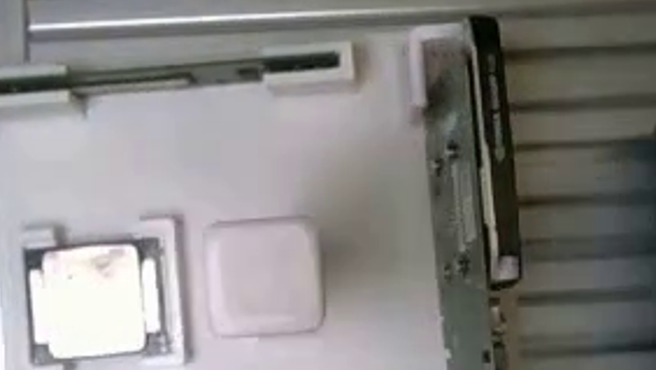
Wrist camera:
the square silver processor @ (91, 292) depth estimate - 35.2 cm.
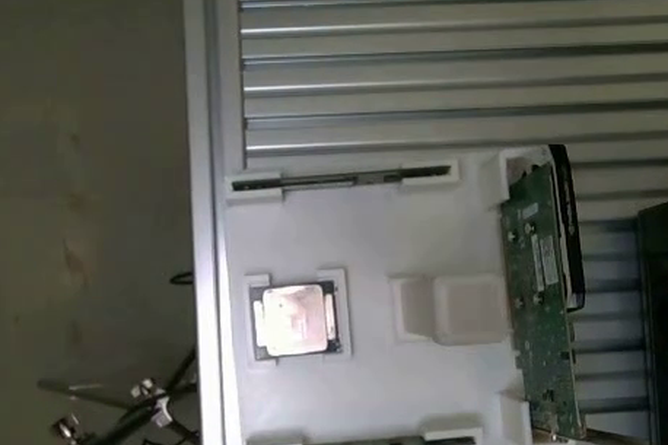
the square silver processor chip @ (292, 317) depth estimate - 35.3 cm.
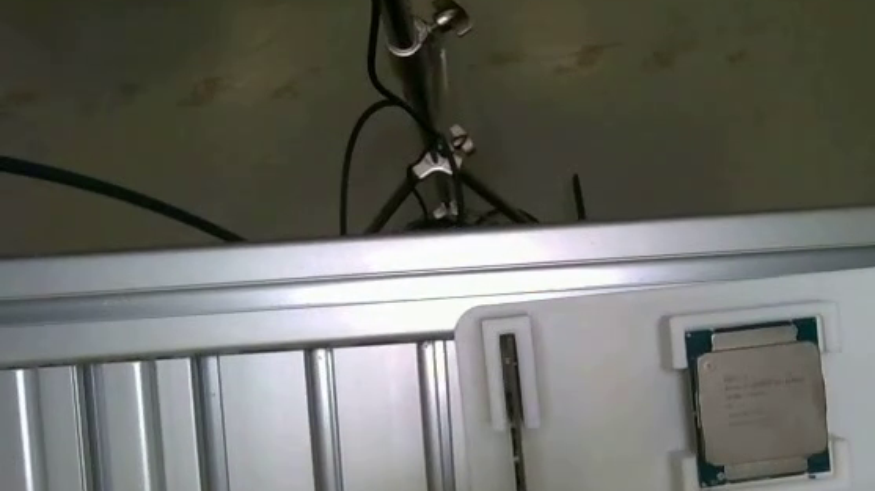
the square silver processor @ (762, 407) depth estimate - 20.0 cm.
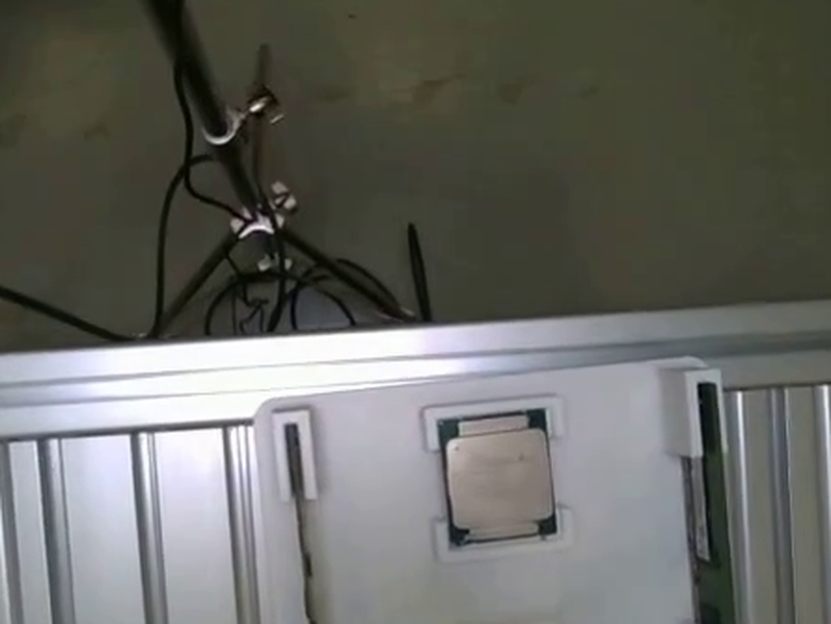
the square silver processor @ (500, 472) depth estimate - 29.5 cm.
